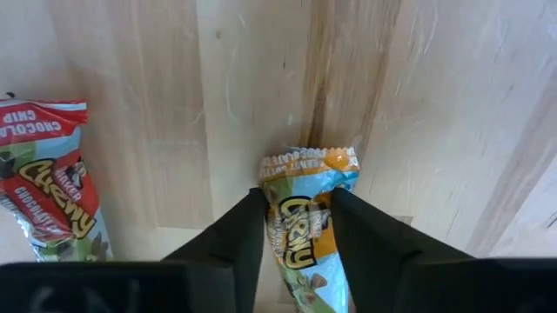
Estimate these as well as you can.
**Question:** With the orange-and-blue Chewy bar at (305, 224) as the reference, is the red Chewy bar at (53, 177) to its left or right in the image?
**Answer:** left

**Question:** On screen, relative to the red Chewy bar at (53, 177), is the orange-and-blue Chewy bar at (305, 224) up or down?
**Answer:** down

